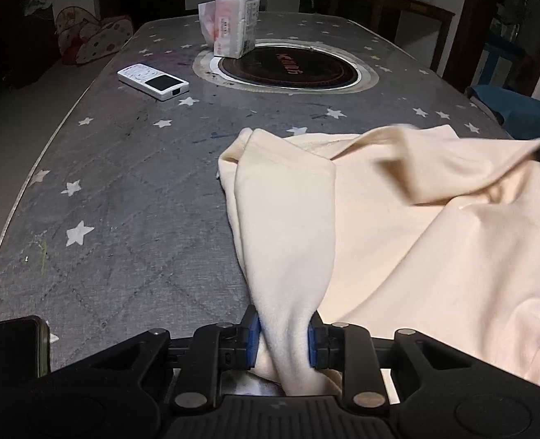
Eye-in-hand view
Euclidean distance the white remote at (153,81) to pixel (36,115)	231.2 centimetres
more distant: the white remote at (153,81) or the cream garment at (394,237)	the white remote
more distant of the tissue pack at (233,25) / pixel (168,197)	the tissue pack at (233,25)
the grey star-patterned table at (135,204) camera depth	23.5 centimetres
